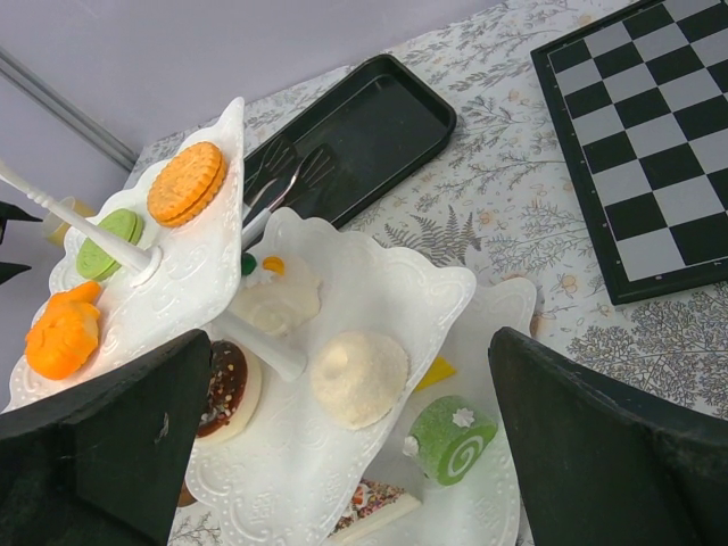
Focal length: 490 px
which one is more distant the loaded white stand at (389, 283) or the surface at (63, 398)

the loaded white stand at (389, 283)

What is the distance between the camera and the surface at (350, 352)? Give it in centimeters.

26.4 centimeters

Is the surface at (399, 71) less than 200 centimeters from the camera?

yes

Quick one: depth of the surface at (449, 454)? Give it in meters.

0.336 meters

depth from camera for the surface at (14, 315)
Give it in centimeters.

80.6 centimeters

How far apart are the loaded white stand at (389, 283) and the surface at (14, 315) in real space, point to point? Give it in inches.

31.1 inches

